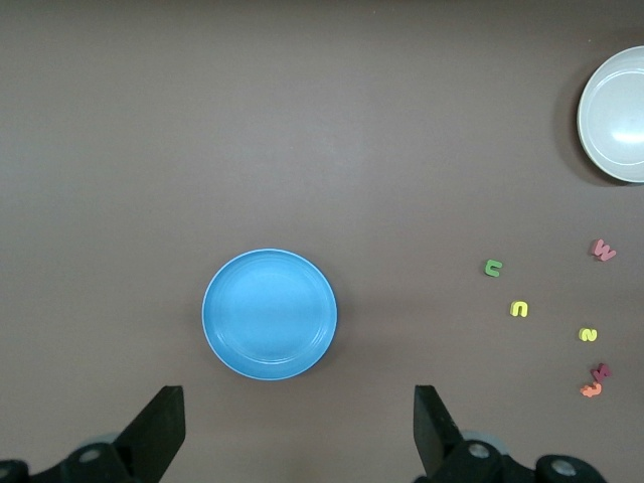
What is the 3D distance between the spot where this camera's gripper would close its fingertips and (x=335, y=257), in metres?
0.432

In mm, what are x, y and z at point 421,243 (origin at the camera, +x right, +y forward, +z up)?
(147, 596, 4)

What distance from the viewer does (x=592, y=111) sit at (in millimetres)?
586

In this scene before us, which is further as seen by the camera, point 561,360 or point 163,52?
point 561,360

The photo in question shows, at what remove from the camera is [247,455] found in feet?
2.009

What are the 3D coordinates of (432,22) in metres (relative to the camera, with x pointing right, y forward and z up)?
(0.158, 0.571, 0.330)

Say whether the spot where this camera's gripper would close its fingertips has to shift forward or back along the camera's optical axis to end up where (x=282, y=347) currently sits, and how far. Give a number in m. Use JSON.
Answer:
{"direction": "forward", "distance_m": 0.429}

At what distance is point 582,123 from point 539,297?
270 millimetres

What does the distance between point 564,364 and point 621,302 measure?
0.134 m

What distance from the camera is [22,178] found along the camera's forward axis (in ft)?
1.864

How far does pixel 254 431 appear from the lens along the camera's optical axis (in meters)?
0.610

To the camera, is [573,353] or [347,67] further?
[573,353]

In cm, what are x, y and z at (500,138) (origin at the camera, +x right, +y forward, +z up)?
(26.6, 58.7, 16.3)

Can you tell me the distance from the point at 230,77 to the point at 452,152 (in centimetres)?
34.6

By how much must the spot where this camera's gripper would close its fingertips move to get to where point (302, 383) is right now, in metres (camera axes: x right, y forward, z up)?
(-0.025, 0.442, -0.153)

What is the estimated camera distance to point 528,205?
0.597m

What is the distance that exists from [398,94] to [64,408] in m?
0.699

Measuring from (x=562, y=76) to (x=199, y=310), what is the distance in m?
0.654

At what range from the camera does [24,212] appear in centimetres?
57.2

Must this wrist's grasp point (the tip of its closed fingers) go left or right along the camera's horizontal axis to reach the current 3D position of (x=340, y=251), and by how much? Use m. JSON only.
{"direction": "right", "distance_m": 0.034}

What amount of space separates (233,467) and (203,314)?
0.847 ft

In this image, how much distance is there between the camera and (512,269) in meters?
0.603

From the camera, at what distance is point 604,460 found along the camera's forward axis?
633 millimetres

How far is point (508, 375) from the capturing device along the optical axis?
0.616 metres

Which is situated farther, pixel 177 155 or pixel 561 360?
pixel 561 360
